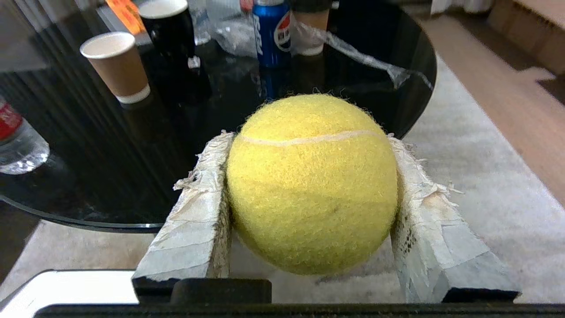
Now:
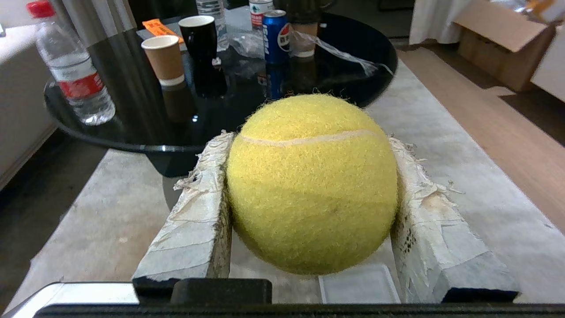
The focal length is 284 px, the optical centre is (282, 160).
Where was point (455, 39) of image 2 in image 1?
[486, 6]
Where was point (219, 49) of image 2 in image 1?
[198, 41]
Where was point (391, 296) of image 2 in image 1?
out of view
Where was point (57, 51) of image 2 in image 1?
out of view
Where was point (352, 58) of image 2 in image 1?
[376, 63]
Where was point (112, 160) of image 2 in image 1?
hidden
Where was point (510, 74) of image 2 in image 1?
[550, 53]
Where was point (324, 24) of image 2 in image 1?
[336, 4]
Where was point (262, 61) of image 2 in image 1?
[254, 60]
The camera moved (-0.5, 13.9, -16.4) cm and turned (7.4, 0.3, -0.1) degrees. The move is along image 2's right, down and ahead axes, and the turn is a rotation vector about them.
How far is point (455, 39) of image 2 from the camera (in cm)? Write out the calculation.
Match in image 1: (486, 6)
Lens distortion: small
Without the rotation = (486, 6) rotated by (-7.4, -0.3, 0.1) degrees = (472, 51)
Shift in x = 472 - 455 = 17 px
Pixels from centre = 472 - 282 = 190 px
Depth = (focal length * move right - pixels from centre * move ahead) / shift = (284 * (-0.5) - 190 * (-16.4)) / 17 = (-142 - (-3116)) / 17 = 2974 / 17 = 174.9 cm
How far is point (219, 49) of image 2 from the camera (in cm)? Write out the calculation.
Match in image 1: (198, 41)
Lens distortion: small
Without the rotation = (198, 41) rotated by (-7.4, -0.3, 0.1) degrees = (200, 82)
Shift in y = 82 - 49 = 33 px
Pixels from centre = 82 - 160 = -78 px
Depth = (focal length * move down - pixels from centre * move ahead) / shift = (284 * 13.9 - (-78) * (-16.4)) / 33 = (3947.6 - 1279.2) / 33 = 2668.4 / 33 = 80.9 cm
